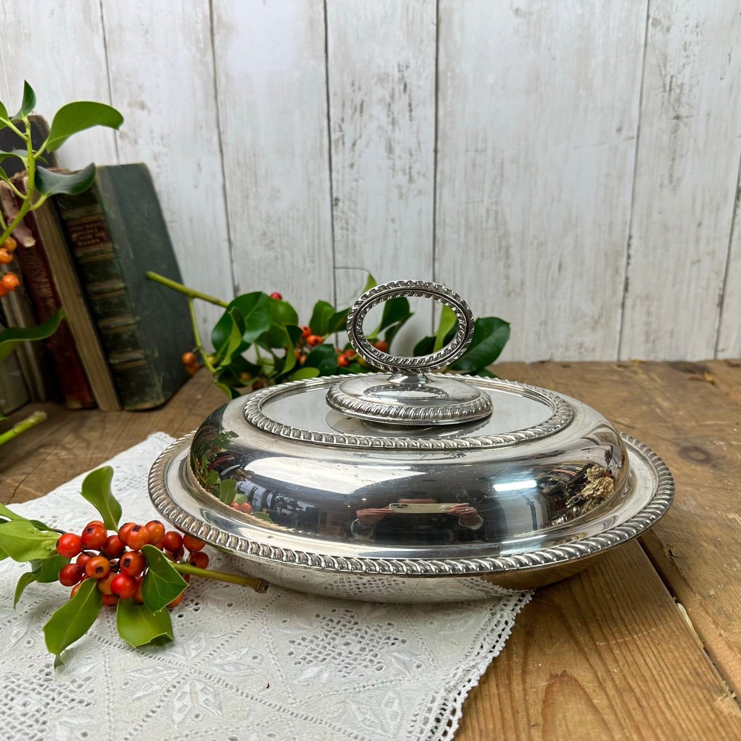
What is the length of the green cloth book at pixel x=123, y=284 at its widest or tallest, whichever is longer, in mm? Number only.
193
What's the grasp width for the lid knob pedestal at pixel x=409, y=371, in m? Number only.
0.081
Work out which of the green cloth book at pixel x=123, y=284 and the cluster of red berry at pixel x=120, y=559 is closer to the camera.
cluster of red berry
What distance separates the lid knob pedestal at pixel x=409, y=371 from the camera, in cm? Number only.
56.1
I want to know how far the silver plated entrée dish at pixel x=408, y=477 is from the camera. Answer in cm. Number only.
49.5
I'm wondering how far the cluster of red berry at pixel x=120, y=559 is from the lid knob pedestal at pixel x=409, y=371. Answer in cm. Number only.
17.7
